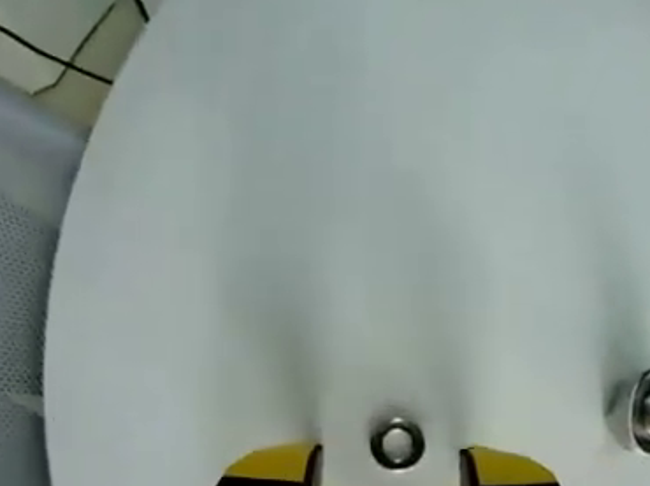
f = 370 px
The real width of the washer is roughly 19 mm.
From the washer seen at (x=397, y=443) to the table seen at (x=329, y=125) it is 138 mm.
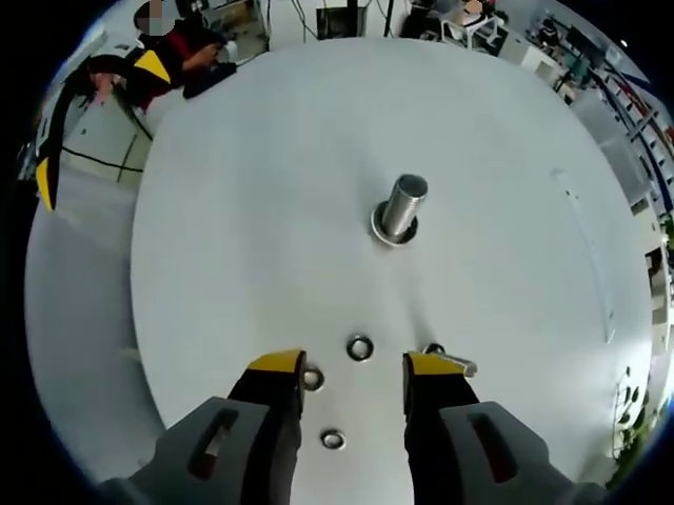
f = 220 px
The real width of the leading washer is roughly 20 mm.
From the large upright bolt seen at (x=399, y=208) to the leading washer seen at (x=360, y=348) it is 99 mm.
